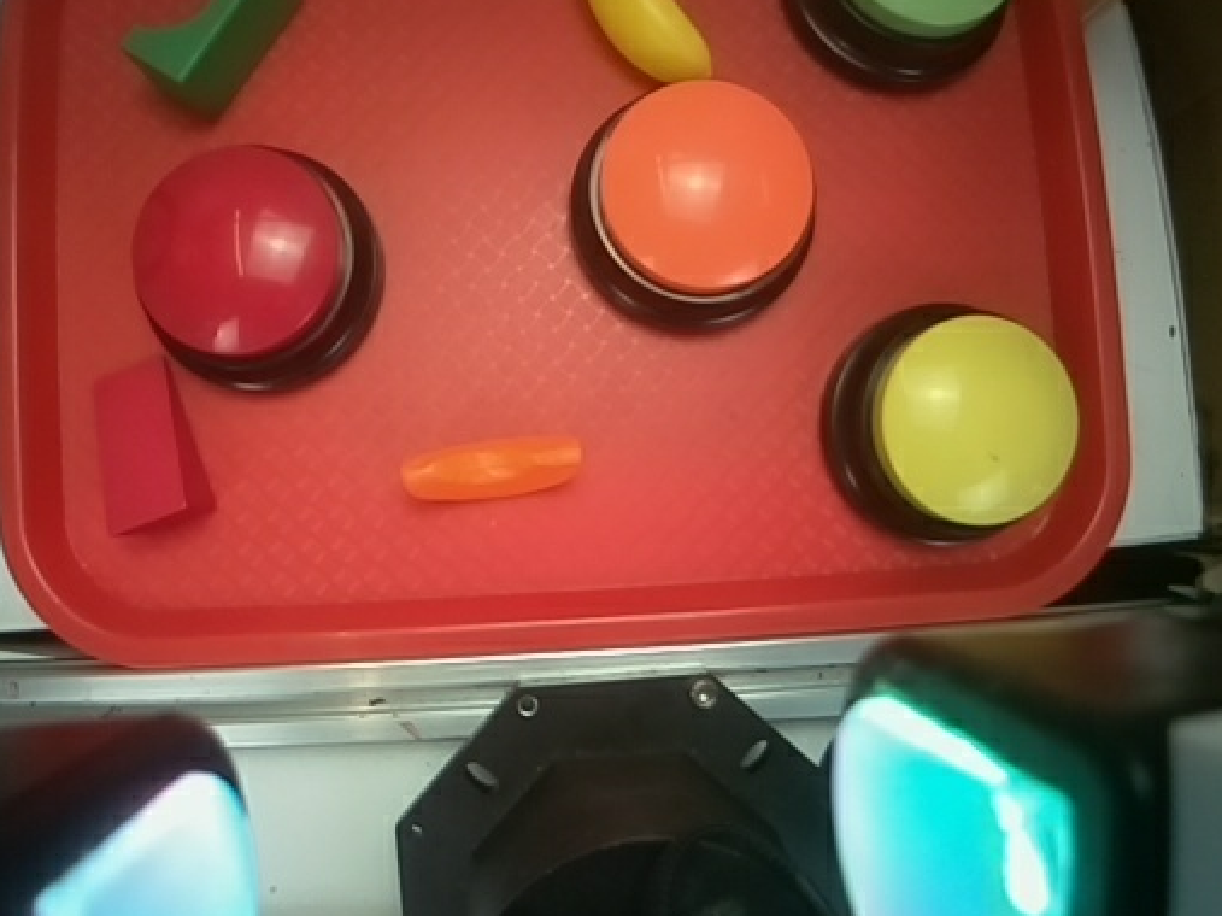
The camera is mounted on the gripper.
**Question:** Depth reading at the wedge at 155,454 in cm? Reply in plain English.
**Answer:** I'd estimate 26.8 centimeters.

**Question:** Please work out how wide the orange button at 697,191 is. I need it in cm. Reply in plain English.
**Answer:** 7.0 centimeters

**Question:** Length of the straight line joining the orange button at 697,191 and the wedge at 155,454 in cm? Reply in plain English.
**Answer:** Around 20.1 centimeters.

